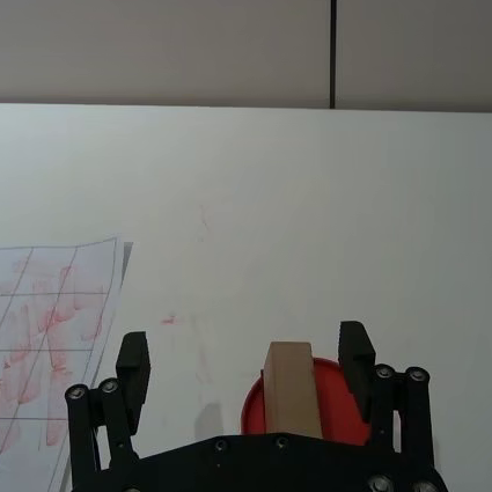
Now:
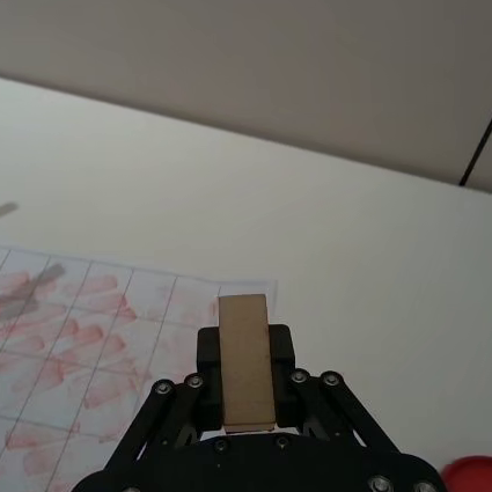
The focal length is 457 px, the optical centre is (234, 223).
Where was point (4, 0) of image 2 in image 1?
out of view
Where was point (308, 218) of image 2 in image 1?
[172, 169]
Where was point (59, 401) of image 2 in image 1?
out of view
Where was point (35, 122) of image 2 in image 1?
out of view
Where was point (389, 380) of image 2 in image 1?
[243, 311]
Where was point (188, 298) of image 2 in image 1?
[41, 267]
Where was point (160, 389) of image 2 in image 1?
on the gripper
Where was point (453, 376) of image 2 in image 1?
[313, 296]
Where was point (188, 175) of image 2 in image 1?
[54, 153]
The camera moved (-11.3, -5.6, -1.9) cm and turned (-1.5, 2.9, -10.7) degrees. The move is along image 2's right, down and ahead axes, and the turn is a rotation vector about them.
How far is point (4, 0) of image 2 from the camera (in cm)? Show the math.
Same point in image 1: out of view, so can't triangulate
Estimated depth ≈ 42.2 cm
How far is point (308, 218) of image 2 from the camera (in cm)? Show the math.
Same point in image 1: (172, 169)
Lens distortion: small
Without the rotation = (172, 169) rotated by (1.5, -2.9, 10.7) degrees = (161, 144)
Disparity in x = 161 - 308 = -147 px
Pixels from centre = 161 - 234 = -73 px
Depth = (focal length × move right - pixels from centre × move ahead) / disparity = (457 × (-11.3) - (-73) × (-1.9)) / (-147) = (-5164.1 - 138.7) / (-147) = -5302.8 / (-147) = 36.1 cm
